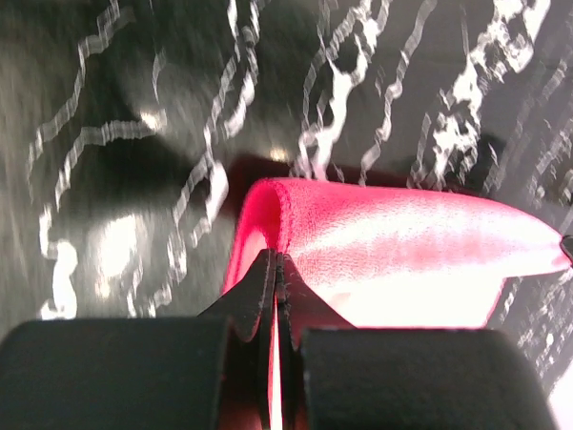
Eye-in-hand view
Prompt: Report the depth value at point column 377, row 36. (in cm)
Response: Roughly 18.8 centimeters.

Prompt: Find the depth of point column 326, row 158. (in cm)
Response: Roughly 20.3 centimeters.

Prompt: Between point column 523, row 381 and point column 540, row 62, how far is it in cm?
Response: Roughly 31.1 centimeters.

Prompt: how much farther is point column 469, row 47 compared to point column 523, row 381
(in cm)
Response: Roughly 19.3 centimeters.

Prompt: Of point column 419, row 282 and point column 449, row 174, which is a longer way from the camera?
Response: Point column 449, row 174.

Prompt: What's the range from the camera to point column 540, row 62 in cm?
Response: Roughly 26.6 centimeters.

